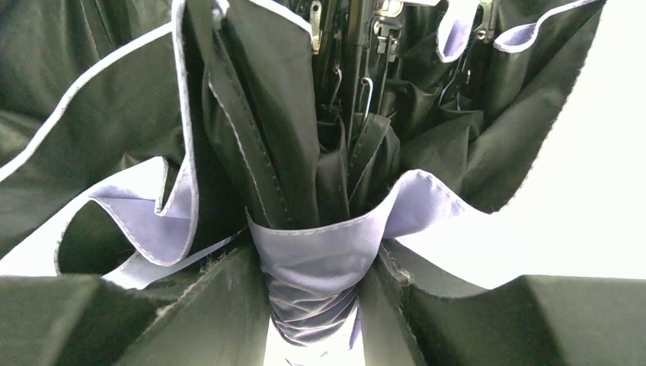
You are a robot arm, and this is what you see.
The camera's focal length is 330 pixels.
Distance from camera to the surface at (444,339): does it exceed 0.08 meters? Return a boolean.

False

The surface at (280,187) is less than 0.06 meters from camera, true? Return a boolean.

False

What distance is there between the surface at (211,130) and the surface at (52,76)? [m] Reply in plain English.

Best guess: 0.086 meters.

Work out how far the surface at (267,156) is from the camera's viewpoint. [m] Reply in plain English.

Looks like 0.083 meters.

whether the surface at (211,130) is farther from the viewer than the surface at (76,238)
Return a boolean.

False

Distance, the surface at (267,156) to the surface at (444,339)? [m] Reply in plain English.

About 0.056 meters, straight-line.

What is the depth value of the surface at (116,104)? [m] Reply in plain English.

The camera is 0.102 meters from the surface at (116,104).

